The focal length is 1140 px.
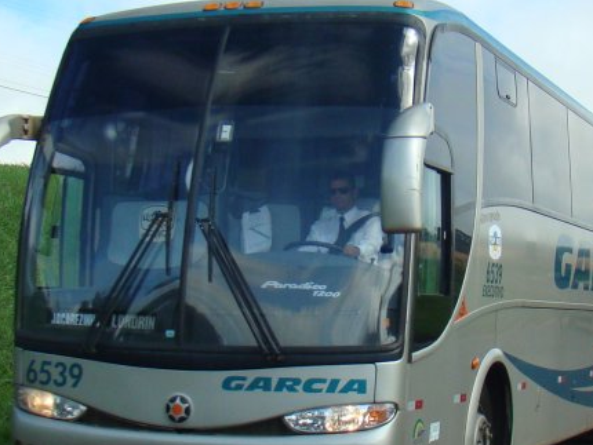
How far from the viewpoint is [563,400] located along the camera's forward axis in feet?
34.9

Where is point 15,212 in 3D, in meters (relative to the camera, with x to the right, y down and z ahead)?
(-5.82, -0.20, 23.84)

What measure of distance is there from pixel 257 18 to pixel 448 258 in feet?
6.54

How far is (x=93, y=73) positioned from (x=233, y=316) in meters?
2.02

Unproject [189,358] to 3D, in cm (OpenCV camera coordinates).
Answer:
(-62, 80, 667)

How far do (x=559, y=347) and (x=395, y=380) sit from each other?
4364mm

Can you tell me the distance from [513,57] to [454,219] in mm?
2583

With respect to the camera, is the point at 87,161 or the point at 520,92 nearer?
the point at 87,161

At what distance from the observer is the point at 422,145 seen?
628 cm

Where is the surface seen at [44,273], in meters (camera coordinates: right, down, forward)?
(-1.58, 0.32, 7.22)

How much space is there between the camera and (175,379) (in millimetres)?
6684

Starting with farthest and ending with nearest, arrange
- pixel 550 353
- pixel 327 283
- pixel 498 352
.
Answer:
pixel 550 353, pixel 498 352, pixel 327 283

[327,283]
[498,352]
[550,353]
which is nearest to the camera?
[327,283]

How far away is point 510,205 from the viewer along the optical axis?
9.15m

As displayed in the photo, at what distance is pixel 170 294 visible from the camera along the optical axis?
6776mm

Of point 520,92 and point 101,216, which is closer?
point 101,216

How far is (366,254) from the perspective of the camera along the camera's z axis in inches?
265

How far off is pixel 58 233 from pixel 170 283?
939mm

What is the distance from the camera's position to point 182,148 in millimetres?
7029

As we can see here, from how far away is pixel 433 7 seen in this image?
299 inches

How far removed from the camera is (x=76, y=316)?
7023 millimetres

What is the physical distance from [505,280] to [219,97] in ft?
10.0
